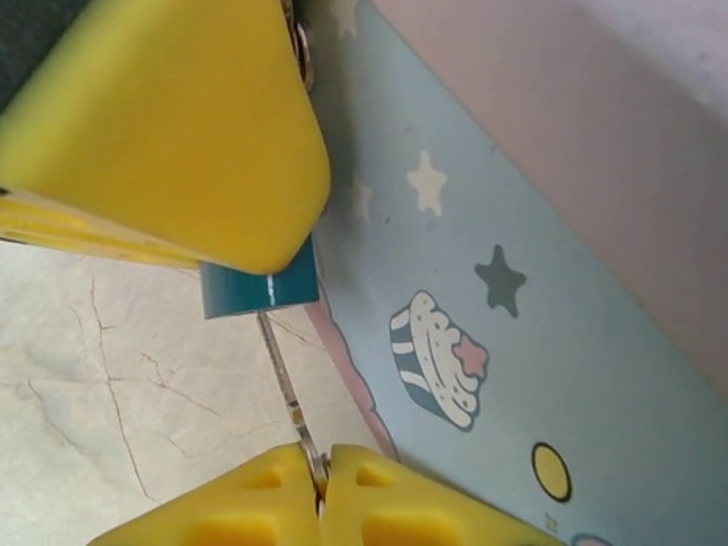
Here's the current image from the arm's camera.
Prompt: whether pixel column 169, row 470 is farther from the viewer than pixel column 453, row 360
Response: Yes.

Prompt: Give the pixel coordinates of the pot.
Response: No pot in view, so I can't say.

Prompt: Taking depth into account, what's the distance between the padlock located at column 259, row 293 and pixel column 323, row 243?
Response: 17 mm.

